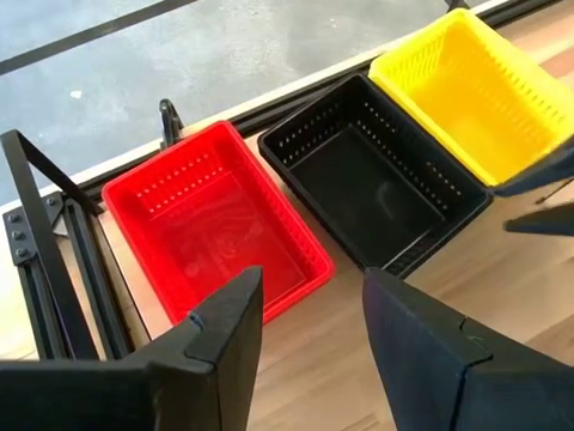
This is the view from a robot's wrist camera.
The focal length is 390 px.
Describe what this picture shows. Three empty plastic baskets, one red, one black and one yellow, sit in a row on a wooden surface beside black rails, with dark gripper fingers in the foreground.
Judging from the image, how far is the yellow basket seen at (483,92) from the black basket seen at (374,170)? (Unit: inches) Leave out the unit. 5.2
Who's closer to the camera, the yellow basket seen at (483,92) or pixel (110,146)? yellow basket seen at (483,92)
Guess how far the red basket seen at (213,224) is from the lens. (Unit: inches) Leave out the unit. 14.1
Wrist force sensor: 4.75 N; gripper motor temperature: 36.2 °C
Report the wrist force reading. 4.75 N
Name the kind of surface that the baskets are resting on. A light wooden tabletop
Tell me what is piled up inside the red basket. Nothing is piled up in the red basket; it is empty.
Could you estimate how far the black basket seen at (374,170) is from the camera? (Unit: inches) Leave out the unit. 15.1
